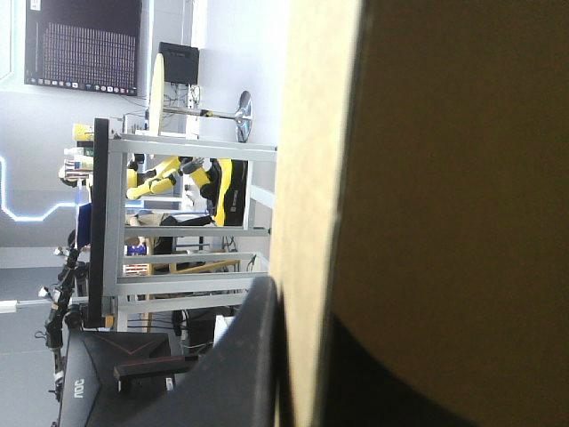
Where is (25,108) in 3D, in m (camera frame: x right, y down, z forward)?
(-2.422, -0.785, 4.215)

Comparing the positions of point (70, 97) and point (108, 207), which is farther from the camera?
point (70, 97)

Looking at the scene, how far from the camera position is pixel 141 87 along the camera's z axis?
15.005 feet

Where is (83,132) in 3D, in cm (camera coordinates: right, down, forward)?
(-107.9, -32.5, 241.9)

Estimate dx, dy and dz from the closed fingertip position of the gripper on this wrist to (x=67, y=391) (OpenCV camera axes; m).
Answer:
(-0.600, 0.530, 1.124)

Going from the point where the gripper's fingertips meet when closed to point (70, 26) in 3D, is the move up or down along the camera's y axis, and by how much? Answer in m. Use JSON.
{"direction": "up", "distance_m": 1.644}

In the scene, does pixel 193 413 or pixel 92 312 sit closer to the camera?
pixel 193 413

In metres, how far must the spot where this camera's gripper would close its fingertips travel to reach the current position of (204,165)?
2.50

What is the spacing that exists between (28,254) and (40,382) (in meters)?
1.50

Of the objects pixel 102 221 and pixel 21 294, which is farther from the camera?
pixel 21 294

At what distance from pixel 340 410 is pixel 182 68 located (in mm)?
4740

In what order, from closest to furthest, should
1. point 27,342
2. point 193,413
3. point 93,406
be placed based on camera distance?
point 193,413 → point 93,406 → point 27,342

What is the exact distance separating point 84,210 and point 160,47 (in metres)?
3.16

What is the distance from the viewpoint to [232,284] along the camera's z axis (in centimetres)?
206.5

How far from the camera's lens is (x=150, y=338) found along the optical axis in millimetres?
1486

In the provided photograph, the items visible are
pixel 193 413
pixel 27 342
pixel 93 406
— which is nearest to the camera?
pixel 193 413

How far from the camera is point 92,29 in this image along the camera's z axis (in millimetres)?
4398

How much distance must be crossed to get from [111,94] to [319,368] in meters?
4.84

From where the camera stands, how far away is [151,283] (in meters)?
1.70

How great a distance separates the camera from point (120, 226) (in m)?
1.51

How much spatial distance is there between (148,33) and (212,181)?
2.77 meters

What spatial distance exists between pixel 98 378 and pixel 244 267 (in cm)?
158.1

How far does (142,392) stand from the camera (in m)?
1.29

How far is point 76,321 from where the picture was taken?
1579 millimetres

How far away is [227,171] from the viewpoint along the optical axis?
2.40 meters

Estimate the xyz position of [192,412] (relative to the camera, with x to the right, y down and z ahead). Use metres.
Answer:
(-0.012, 0.030, 0.061)

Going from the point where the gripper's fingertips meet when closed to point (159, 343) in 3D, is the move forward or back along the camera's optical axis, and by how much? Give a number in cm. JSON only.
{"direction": "forward", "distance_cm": 134.8}
